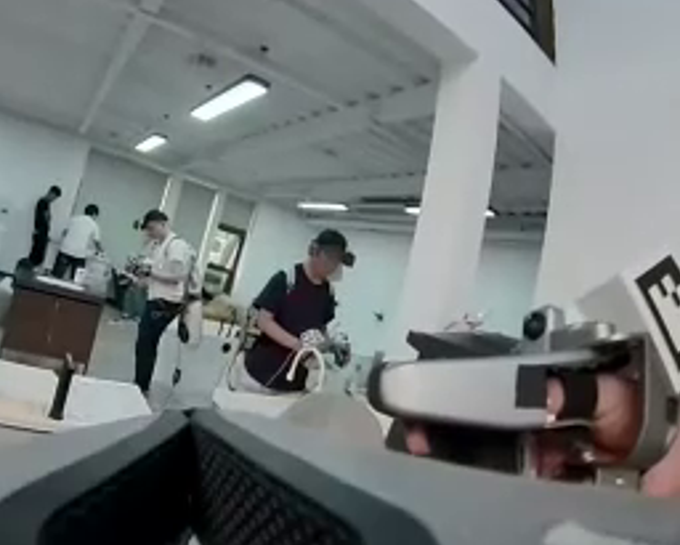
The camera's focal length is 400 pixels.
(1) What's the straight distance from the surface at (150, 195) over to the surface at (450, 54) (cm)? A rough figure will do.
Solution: approximately 397 centimetres
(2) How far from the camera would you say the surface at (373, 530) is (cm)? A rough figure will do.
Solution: approximately 6 centimetres
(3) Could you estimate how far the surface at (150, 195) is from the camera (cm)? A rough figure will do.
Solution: approximately 456 centimetres
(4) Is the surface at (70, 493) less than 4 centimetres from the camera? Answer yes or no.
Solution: no
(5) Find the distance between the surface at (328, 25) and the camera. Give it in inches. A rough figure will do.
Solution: approximately 88 inches
